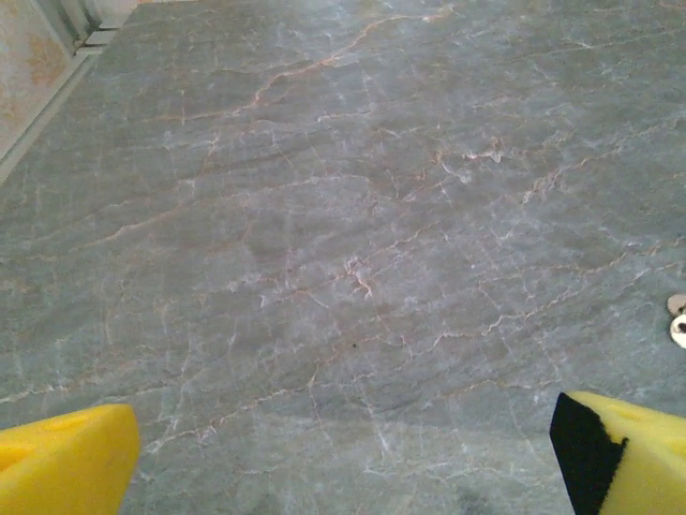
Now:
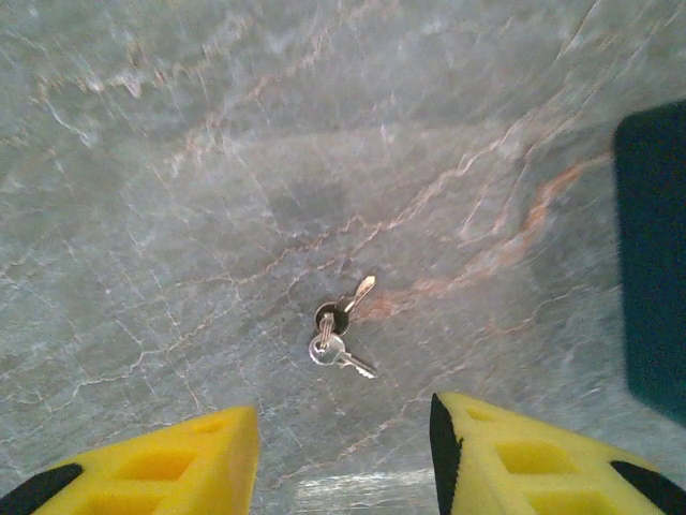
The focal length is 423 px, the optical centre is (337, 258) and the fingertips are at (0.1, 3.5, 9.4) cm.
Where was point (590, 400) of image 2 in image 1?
out of view
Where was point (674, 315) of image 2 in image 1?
out of view
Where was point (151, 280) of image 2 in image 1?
[509, 262]
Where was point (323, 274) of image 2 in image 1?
[664, 273]
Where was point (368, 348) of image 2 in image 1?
out of view
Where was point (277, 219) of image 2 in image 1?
[612, 232]
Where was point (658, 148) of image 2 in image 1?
out of view
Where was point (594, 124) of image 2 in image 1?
out of view
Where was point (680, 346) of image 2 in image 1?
out of view
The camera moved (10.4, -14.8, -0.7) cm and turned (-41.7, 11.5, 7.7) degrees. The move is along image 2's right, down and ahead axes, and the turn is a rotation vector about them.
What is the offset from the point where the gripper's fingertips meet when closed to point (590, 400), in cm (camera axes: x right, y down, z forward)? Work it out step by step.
In image 1: out of view, so can't triangulate
Depth by eye: about 18.0 cm
Right of the camera = (x - centre x) * depth / focal length = (590 - 337) * 18.0 / 423 = 10.8 cm
Down from the camera = (y - centre y) * depth / focal length = (400 - 258) * 18.0 / 423 = 6.0 cm
From the fingertips = (right, down, depth) - fingertips = (10.8, 6.0, 18.0) - (0.1, 3.5, 9.4) = (10.7, 2.5, 8.6) cm
Is that point where the fingertips would close? no
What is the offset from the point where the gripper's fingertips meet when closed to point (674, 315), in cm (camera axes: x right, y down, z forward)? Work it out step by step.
In image 1: out of view, so can't triangulate
Depth by eye: about 16.2 cm
Right of the camera: about 13.1 cm
Down from the camera: about 2.2 cm
From the fingertips = (right, down, depth) - fingertips = (13.1, 2.2, 16.2) - (0.1, 3.5, 9.4) = (13.0, -1.3, 6.8) cm
Is that point where the fingertips would close? no
